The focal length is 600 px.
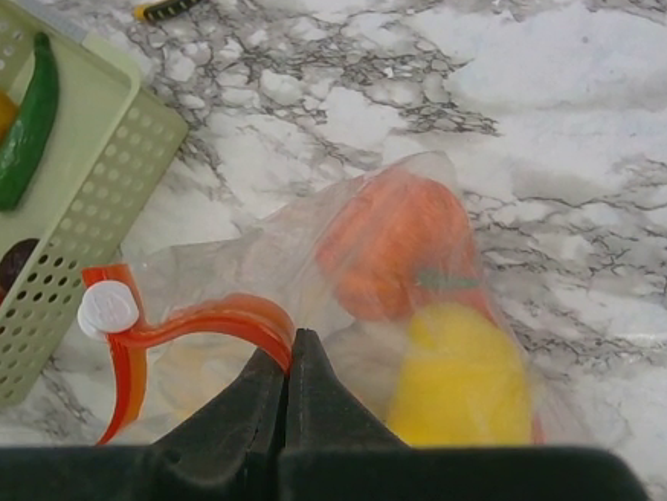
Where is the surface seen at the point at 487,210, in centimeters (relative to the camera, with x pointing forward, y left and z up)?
(39.5, -10.1, 2.6)

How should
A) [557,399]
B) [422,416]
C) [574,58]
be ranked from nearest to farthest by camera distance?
[422,416] → [557,399] → [574,58]

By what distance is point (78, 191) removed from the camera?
0.39 meters

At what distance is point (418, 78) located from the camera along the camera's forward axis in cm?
42.5

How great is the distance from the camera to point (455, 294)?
0.962 feet

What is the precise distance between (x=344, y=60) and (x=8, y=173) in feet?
0.94

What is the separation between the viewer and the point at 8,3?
1.503 feet

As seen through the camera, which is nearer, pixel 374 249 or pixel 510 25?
pixel 374 249

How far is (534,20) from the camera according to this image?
0.41m

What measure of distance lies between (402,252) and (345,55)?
0.697 ft

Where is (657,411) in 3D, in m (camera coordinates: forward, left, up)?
(0.346, -0.187, -0.093)

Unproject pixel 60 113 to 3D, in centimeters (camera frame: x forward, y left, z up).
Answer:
(51.1, 23.5, 11.8)

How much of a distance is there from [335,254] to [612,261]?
18.2 cm

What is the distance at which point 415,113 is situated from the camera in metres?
0.42

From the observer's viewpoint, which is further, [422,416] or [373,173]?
[373,173]

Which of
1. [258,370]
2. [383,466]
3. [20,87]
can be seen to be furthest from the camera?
[20,87]

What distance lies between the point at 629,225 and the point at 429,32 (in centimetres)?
18.8

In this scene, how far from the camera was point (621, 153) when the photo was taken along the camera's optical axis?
377 mm

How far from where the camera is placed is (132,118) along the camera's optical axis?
393mm

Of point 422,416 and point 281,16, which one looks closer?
point 422,416

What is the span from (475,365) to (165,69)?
36.4 cm

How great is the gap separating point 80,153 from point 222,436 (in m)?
0.47

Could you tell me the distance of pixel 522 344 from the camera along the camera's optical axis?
0.37 metres
